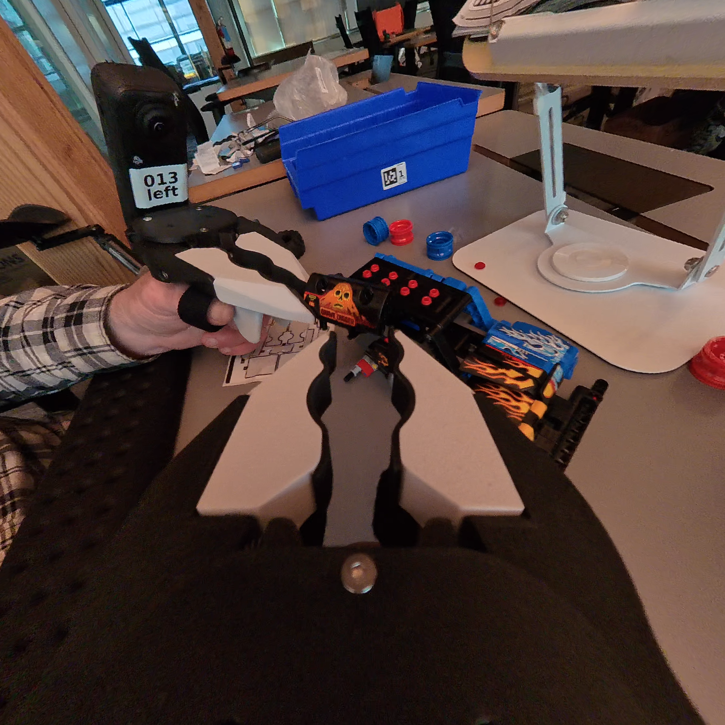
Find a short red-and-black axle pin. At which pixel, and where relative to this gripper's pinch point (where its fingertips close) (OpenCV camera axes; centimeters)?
[363, 367], offset (0.0, 1.9, 8.9)

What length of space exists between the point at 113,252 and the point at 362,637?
0.69 meters

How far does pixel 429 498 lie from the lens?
0.221 feet

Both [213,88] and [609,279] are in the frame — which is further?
[213,88]

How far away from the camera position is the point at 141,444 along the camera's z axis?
240mm

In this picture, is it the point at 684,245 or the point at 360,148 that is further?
the point at 360,148

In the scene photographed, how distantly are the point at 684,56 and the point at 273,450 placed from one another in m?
0.26

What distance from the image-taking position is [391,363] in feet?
0.43

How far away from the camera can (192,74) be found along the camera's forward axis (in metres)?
4.34

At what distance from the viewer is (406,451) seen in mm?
75

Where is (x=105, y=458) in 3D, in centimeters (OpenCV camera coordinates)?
(-19.9, 7.5, 23.6)

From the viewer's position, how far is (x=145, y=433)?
0.25m

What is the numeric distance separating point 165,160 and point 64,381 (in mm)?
277

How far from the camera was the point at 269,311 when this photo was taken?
0.19 m

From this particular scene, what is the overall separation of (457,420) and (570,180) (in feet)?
1.64

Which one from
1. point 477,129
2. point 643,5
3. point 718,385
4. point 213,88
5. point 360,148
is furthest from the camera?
point 213,88

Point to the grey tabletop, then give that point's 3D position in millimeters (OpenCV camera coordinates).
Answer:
[647, 451], at (172, 53, 184)

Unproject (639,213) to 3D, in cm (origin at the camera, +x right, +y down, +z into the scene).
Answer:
(31.1, -16.7, 34.1)

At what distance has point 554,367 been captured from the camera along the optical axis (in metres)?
0.17
